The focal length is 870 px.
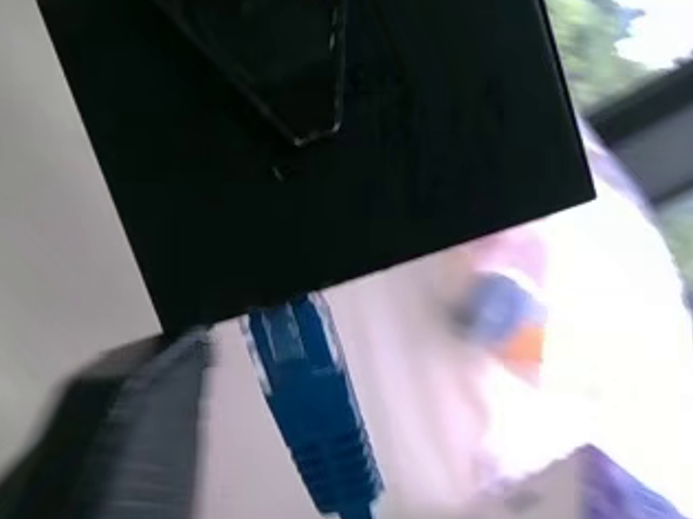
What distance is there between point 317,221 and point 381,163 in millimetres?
10

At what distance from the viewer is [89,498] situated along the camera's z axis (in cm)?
6.6

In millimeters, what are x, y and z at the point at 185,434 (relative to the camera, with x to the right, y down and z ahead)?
(-17, 18, 90)

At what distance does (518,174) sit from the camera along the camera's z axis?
0.11 metres

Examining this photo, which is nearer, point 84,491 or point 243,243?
point 84,491

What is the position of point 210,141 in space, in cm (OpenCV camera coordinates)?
(-1.7, -1.4, 10.7)

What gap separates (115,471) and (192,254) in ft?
0.14

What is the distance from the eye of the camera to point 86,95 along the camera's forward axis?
0.357 ft

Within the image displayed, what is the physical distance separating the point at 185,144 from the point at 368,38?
0.03 meters

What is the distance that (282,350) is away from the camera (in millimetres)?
113

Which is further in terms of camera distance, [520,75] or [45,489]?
[520,75]

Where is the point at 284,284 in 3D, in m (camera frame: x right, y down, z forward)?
(-0.008, 0.003, 0.108)

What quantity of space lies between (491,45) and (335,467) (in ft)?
0.19

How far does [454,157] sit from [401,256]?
1.4cm

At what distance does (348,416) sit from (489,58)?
49 mm

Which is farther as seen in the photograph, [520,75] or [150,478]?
[520,75]

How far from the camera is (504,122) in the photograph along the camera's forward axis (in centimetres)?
10.6

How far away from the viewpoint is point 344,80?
0.10 m

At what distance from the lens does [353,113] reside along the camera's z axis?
10.6cm

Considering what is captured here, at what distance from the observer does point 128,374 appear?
84mm

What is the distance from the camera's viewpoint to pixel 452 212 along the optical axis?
10.7 cm
